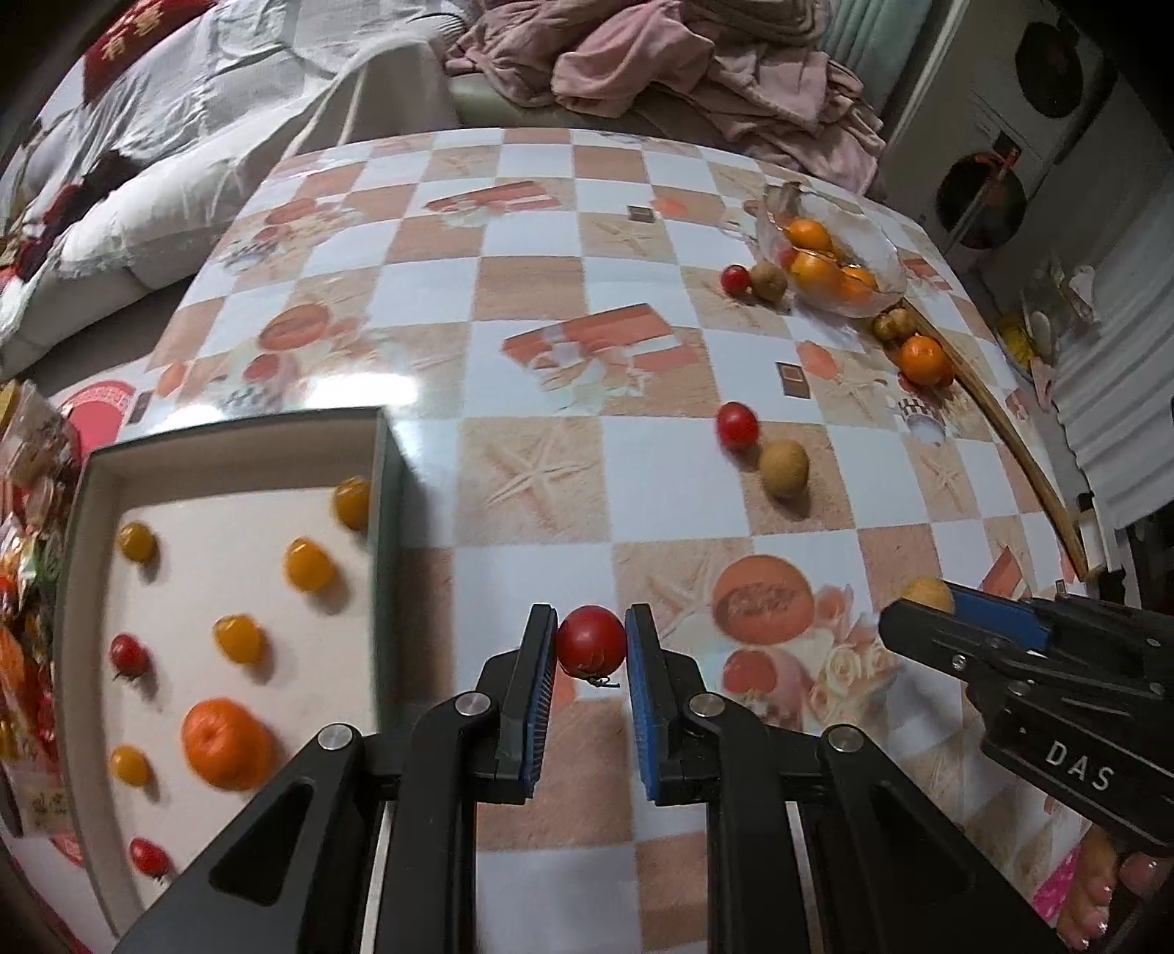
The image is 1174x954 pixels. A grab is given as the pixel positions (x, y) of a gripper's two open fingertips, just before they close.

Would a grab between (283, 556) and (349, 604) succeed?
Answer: Yes

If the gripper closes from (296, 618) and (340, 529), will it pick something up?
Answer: Yes

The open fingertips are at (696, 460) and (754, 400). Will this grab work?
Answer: Yes

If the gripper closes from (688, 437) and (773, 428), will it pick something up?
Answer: Yes

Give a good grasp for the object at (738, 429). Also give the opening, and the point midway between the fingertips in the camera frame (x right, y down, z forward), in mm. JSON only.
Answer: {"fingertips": [[695, 471], [764, 399]], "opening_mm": 65, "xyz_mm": [70, -34, 215]}

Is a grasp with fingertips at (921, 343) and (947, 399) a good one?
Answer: Yes

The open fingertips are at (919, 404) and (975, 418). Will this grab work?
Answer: No

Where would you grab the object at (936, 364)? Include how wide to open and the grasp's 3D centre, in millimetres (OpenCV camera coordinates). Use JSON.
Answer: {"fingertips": [[901, 336], [941, 394]], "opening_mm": 53, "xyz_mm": [242, -100, 256]}

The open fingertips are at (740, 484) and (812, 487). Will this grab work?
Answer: Yes

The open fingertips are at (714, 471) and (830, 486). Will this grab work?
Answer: Yes

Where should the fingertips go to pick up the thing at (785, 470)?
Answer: [[727, 478], [818, 473]]

